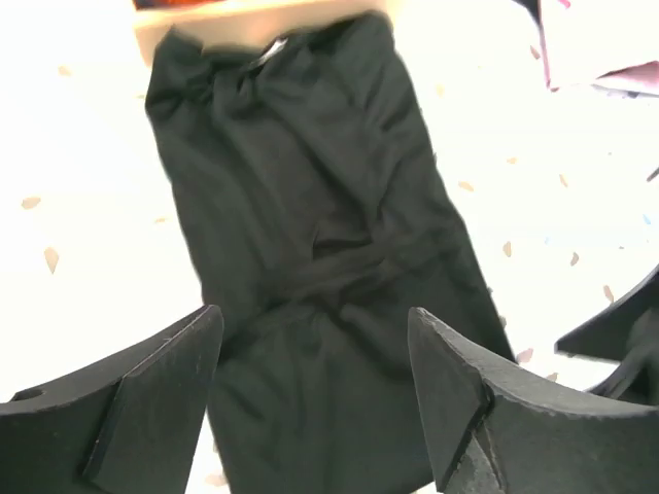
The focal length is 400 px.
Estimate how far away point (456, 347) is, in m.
0.102
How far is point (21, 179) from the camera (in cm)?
29.2
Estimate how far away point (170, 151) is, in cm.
31.0
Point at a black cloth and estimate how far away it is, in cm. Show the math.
Pixel: (323, 228)
Endpoints: (201, 280), (465, 227)
Size in pixels = √((465 - 201)² + (280 - 227)²) = 269 px
Real size ≈ 22.4 cm
Depth = focal length × real size / size in pixels = 400 × 22.4 / 269 = 33.3 cm
